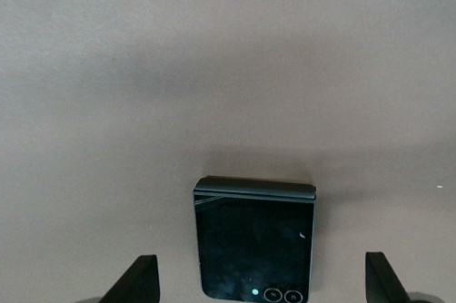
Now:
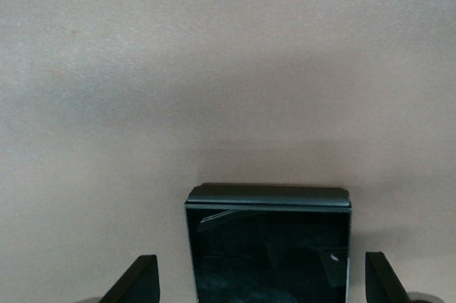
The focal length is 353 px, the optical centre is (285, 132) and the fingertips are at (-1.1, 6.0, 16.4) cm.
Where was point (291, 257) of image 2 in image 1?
[270, 234]
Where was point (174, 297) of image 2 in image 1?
[181, 261]
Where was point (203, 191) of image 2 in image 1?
[207, 182]
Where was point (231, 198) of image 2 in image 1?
[228, 188]
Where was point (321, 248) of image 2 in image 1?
[292, 228]
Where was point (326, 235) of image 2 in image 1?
[297, 219]
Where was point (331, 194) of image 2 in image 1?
[302, 189]
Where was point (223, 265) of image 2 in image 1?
[220, 237]
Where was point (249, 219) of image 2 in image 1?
[240, 205]
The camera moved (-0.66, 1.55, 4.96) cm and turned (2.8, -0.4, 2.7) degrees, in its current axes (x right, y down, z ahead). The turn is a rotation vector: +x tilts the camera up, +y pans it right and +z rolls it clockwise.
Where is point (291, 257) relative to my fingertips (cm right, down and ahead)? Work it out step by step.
Match in image 1: (270, 234)
Lens distortion: small
Without the rotation = (270, 234) rotated by (-2.8, 0.4, -2.7) degrees = (278, 253)
Parallax in x = 278 − 291 = -13 px
Pixels from centre = 278 − 285 = -7 px
Depth = (focal length × move right − pixels from centre × move ahead) ÷ parallax = (353 × (-0.66) − (-7) × 4.96) ÷ (-13) = (-232.98 − (-34.72)) ÷ (-13) = -198.26 ÷ (-13) = 15.3 cm
Right of the camera = (x − centre x) × depth ÷ focal length = (291 − 285) × 15.3 ÷ 353 = 0.3 cm
Down from the camera = (y − centre y) × depth ÷ focal length = (257 − 132) × 15.3 ÷ 353 = 5.4 cm
Offset = (right, down, depth) − fingertips = (0.3, 5.4, 15.3) − (-1.1, 6.0, 16.4) = (1.4, -0.6, -1.1) cm
Between the fingers? yes
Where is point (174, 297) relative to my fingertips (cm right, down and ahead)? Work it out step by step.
Match in image 1: (181, 261)
Lens distortion: small
Without the rotation = (181, 261) rotated by (-2.8, 0.4, -2.7) degrees = (188, 285)
Parallax in x = 188 − 174 = 14 px
Pixels from centre = 188 − 285 = -97 px
Depth = (focal length × move right − pixels from centre × move ahead) ÷ parallax = (353 × (-0.66) − (-97) × 4.96) ÷ 14 = (-232.98 − (-481.12)) ÷ 14 = 248.14 ÷ 14 = 17.7 cm
Right of the camera = (x − centre x) × depth ÷ focal length = (174 − 285) × 17.7 ÷ 353 = -5.6 cm
Down from the camera = (y − centre y) × depth ÷ focal length = (297 − 132) × 17.7 ÷ 353 = 8.3 cm
Offset = (right, down, depth) − fingertips = (-5.6, 8.3, 17.7) − (-1.1, 6.0, 16.4) = (-4.5, 2.3, 1.3) cm
Between the fingers? no
